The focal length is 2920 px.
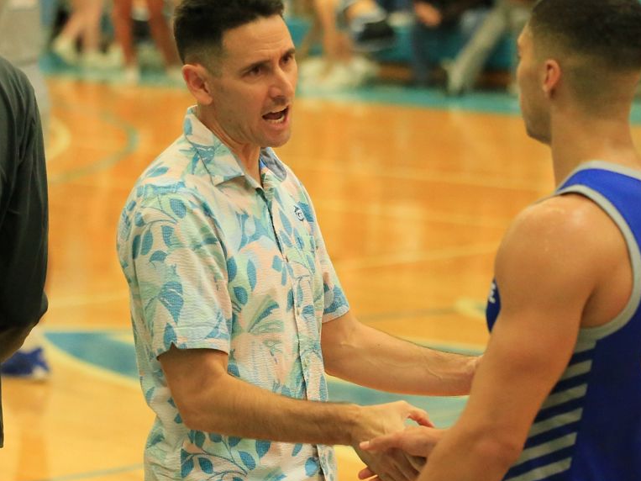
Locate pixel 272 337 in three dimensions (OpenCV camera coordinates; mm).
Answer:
(-84, 170, 5113)

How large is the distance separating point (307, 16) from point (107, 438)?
26.9 meters

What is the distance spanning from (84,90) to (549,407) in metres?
29.8

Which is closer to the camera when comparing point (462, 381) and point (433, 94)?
point (462, 381)

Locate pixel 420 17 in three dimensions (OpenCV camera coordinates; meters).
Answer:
(1.15, -2.55, 33.48)

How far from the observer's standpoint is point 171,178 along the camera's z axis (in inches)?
199

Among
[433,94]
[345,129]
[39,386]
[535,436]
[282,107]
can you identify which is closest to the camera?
[535,436]

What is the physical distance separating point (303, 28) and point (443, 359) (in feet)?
107

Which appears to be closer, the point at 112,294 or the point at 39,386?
the point at 39,386

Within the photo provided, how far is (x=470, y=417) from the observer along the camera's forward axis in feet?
13.8

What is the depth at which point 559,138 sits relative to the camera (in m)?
4.48

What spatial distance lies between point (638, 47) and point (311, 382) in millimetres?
1080

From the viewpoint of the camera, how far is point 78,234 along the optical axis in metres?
17.3

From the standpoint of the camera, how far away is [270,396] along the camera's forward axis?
4.84 m

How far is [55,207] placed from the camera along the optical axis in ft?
62.2

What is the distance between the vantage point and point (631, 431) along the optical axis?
435cm

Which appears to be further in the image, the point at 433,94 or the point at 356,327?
the point at 433,94

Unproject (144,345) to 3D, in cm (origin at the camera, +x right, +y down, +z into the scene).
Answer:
(-31, 18, 513)

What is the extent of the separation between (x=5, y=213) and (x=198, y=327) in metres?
0.71

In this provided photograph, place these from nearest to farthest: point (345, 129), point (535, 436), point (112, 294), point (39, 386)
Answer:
point (535, 436), point (39, 386), point (112, 294), point (345, 129)

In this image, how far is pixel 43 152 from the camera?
5782 mm

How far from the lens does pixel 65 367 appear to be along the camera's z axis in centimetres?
1209

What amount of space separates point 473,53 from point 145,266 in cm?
2822
